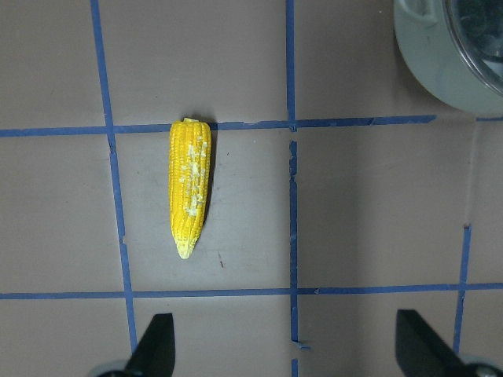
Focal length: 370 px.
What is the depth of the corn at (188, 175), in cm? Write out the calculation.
Real size ≈ 17.4 cm
Edge pixels: (185, 258), (191, 120)
Apparent size = √((191 − 185)² + (258 − 120)²) = 138 px
Distance = focal length × real size ÷ apparent size = 370 × 17.4 ÷ 138 = 46.7 cm
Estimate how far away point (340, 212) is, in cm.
49.4
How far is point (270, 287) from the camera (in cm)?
51.9
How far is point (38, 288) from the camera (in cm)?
52.3
